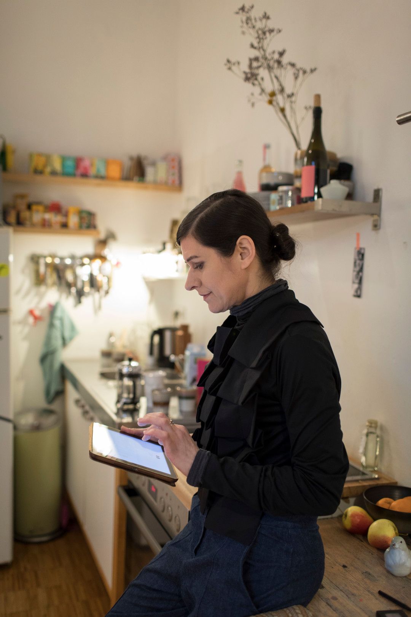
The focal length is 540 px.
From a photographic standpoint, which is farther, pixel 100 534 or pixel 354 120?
pixel 100 534

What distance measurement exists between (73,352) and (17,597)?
4.85 feet

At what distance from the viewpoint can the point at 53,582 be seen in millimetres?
2727

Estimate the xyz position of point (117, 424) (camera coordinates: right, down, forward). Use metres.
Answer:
(-0.35, 0.46, 2.15)

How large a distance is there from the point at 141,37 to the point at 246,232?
10.0 feet

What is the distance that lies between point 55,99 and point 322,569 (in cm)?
324

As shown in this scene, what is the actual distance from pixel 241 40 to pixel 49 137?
1393 mm

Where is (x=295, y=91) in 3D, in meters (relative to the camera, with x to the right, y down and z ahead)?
(0.37, -0.89, 2.23)

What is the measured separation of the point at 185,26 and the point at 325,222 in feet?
7.41

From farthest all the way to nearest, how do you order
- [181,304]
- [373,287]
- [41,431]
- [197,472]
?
1. [181,304]
2. [41,431]
3. [373,287]
4. [197,472]

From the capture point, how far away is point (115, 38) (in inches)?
141

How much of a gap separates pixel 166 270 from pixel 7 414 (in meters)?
1.25

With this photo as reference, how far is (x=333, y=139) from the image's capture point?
1.97 metres

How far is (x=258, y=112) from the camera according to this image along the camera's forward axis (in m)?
2.62

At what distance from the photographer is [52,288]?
3479 millimetres

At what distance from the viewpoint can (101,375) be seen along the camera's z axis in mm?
3100

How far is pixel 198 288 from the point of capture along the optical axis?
121 centimetres

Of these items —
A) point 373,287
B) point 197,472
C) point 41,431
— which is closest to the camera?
point 197,472

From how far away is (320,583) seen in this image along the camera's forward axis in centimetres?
112

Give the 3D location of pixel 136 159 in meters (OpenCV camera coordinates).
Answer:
(-0.46, -0.99, 3.61)

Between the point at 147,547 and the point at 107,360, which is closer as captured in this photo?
the point at 147,547

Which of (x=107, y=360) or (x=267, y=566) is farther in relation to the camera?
(x=107, y=360)

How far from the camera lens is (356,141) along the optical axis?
184 centimetres
